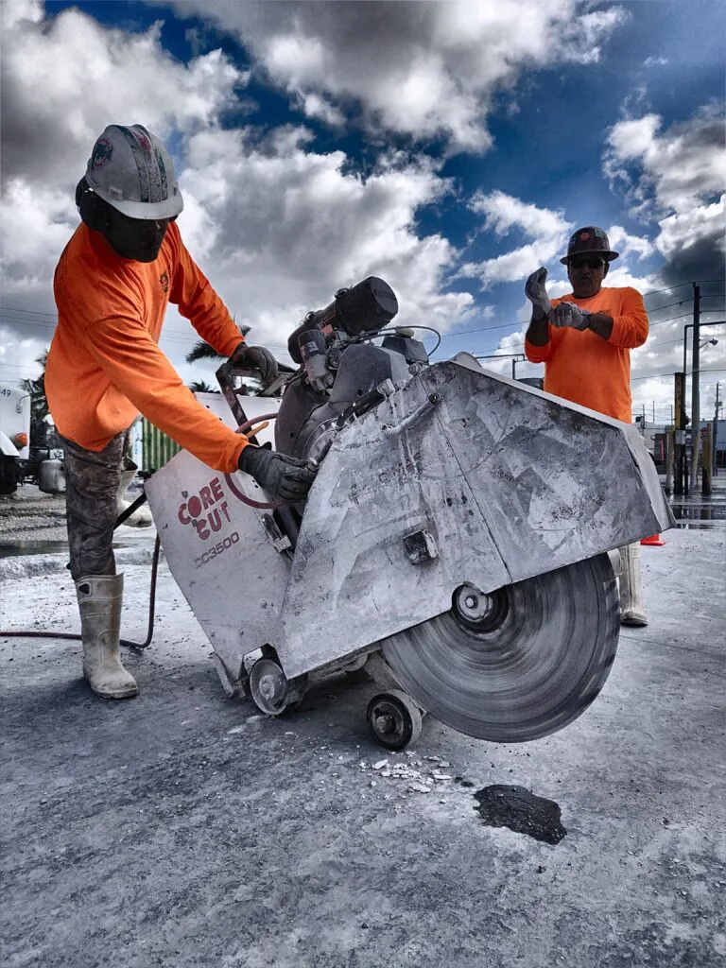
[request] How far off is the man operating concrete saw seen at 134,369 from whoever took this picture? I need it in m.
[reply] It's roughly 2.244m from the lens.
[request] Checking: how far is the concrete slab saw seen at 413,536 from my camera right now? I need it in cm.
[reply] Roughly 198.7cm from the viewpoint.
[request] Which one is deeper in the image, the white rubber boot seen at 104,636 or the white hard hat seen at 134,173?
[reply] The white rubber boot lies farther out.
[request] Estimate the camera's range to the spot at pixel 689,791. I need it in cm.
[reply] 199.3cm from the camera.
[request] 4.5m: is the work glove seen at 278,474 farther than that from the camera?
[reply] no
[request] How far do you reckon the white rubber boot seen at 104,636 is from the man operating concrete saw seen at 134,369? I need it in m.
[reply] About 1.032m, straight-line.
